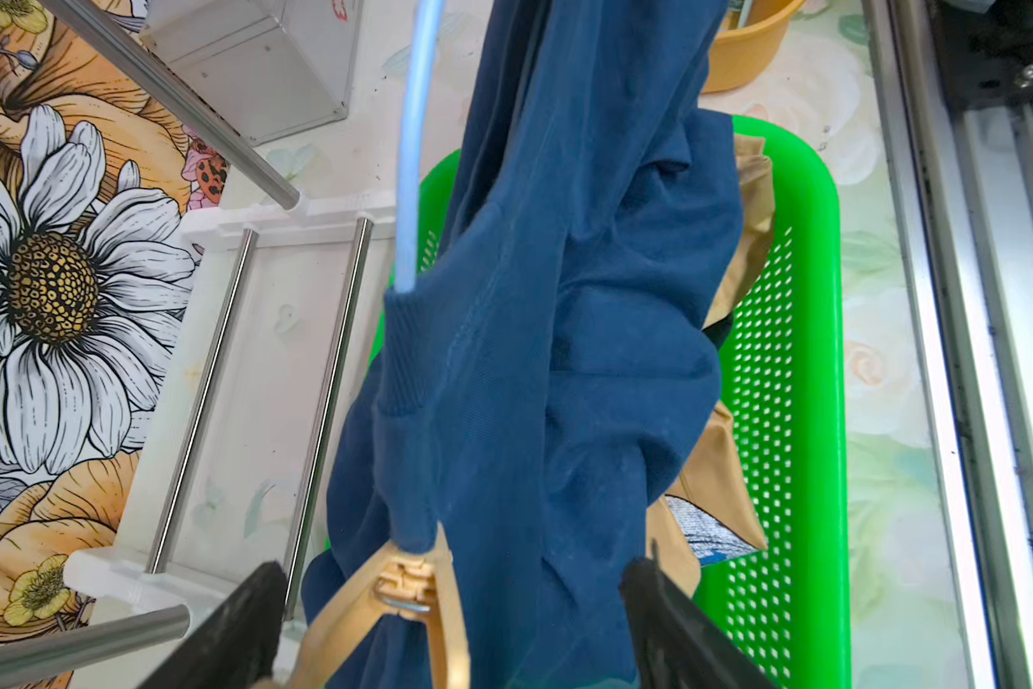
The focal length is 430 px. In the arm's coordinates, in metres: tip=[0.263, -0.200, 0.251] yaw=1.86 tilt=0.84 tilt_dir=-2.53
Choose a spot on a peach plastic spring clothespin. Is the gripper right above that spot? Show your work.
Peach plastic spring clothespin: pixel (424, 593)
Where the gripper would land: (465, 585)
Offset right in the image ~ -0.011 m
Offset up in the image ~ -0.002 m
Image right, in the arm's axes = (cos(yaw), sin(yaw)) = (cos(1.86), sin(1.86)) = (-0.285, 0.958)
Image up, in the arm's axes = (-sin(yaw), cos(yaw)) = (-0.958, -0.285)
Move = offset right * image right + offset up * image up = -0.011 * (-0.285, 0.958) + (-0.002) * (-0.958, -0.285) = (0.005, -0.010) m
Target = tip + move = (0.263, -0.200) + (0.005, -0.010) = (0.268, -0.210) m
Length of the move = sqrt(0.005**2 + (-0.010)**2) = 0.011 m
Lined up (within 0.02 m)? 0.011 < 0.02, so yes
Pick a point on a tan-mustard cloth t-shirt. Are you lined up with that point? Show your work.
Tan-mustard cloth t-shirt: pixel (722, 465)
Where the gripper would land: (465, 585)
Offset right in the image ~ 0.082 m
Offset up in the image ~ 0.031 m
Image right, in the arm's axes = (cos(yaw), sin(yaw)) = (cos(1.86), sin(1.86)) = (-0.285, 0.958)
Image up, in the arm's axes = (-sin(yaw), cos(yaw)) = (-0.958, -0.285)
Move = offset right * image right + offset up * image up = 0.082 * (-0.285, 0.958) + 0.031 * (-0.958, -0.285) = (-0.053, 0.070) m
Target = tip + move = (0.263, -0.200) + (-0.053, 0.070) = (0.210, -0.130) m
Length of the move = sqrt((-0.053)**2 + 0.070**2) = 0.088 m
Lined up (within 0.02 m)? 0.088 >= 0.02, so no
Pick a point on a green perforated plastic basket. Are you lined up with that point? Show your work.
Green perforated plastic basket: pixel (788, 372)
Where the gripper would land: (465, 585)
Offset right in the image ~ 0.122 m
Offset up in the image ~ 0.074 m
Image right, in the arm's axes = (cos(yaw), sin(yaw)) = (cos(1.86), sin(1.86)) = (-0.285, 0.958)
Image up, in the arm's axes = (-sin(yaw), cos(yaw)) = (-0.958, -0.285)
Move = offset right * image right + offset up * image up = 0.122 * (-0.285, 0.958) + 0.074 * (-0.958, -0.285) = (-0.106, 0.096) m
Target = tip + move = (0.263, -0.200) + (-0.106, 0.096) = (0.157, -0.104) m
Length of the move = sqrt((-0.106)**2 + 0.096**2) = 0.143 m
Lined up (within 0.02 m)? 0.143 >= 0.02, so no
